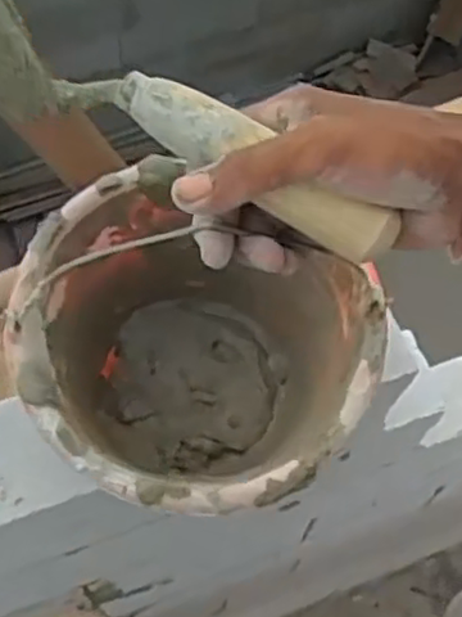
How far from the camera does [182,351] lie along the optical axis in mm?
713

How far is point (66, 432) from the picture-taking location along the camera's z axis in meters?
0.518

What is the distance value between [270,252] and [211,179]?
6.1 cm

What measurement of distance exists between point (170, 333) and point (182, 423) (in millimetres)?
89

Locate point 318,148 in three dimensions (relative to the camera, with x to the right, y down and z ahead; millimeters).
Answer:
(37, -67, 353)

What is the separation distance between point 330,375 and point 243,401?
77 millimetres

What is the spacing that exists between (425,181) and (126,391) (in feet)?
1.278

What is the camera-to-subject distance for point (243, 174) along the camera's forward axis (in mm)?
359

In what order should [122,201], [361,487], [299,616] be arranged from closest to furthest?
1. [122,201]
2. [361,487]
3. [299,616]

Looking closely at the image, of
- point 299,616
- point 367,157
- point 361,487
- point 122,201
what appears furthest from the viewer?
point 299,616

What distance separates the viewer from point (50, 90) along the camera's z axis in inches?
14.76

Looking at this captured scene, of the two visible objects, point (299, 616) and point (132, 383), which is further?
point (299, 616)

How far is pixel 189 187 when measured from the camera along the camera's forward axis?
0.362m

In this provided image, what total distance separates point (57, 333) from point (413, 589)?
2371 mm

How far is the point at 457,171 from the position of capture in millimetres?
364

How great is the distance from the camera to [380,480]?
1.295 m

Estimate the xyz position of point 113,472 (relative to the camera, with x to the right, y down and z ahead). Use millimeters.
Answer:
(-71, 98, 504)

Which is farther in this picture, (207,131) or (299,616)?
(299,616)

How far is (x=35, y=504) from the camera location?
64.8cm

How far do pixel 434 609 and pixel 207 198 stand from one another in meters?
2.665

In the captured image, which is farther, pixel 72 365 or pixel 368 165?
pixel 72 365

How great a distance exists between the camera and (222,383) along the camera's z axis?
0.687m

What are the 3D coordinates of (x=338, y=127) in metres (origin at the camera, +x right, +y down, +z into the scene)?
(0.044, -0.075, 0.351)
